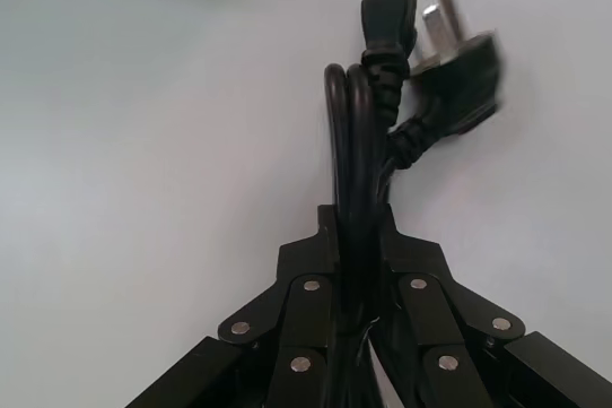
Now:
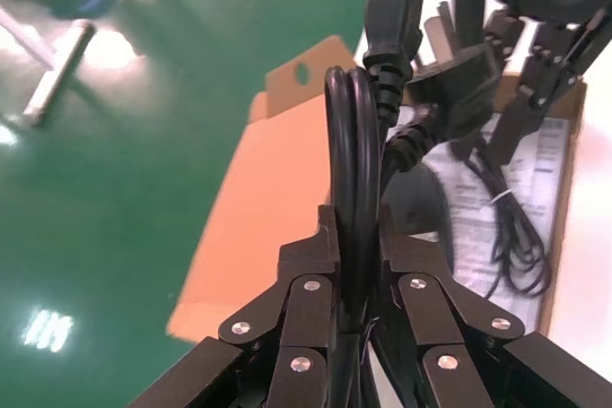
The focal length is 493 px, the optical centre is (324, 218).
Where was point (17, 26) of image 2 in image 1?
out of view
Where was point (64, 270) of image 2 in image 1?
out of view
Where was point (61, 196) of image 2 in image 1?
out of view
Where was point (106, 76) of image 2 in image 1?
out of view
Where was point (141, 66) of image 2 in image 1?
out of view
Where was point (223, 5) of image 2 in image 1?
out of view
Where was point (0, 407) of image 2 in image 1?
out of view
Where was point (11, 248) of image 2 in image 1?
out of view
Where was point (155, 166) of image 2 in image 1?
out of view
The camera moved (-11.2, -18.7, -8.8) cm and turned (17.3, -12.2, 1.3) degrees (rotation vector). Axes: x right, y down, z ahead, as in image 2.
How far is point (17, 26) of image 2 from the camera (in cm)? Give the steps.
In image 1: out of view, so can't triangulate
Depth by eye ≈ 160.0 cm
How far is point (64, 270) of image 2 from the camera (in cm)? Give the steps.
In image 1: out of view, so can't triangulate
Depth by eye ≈ 141.9 cm
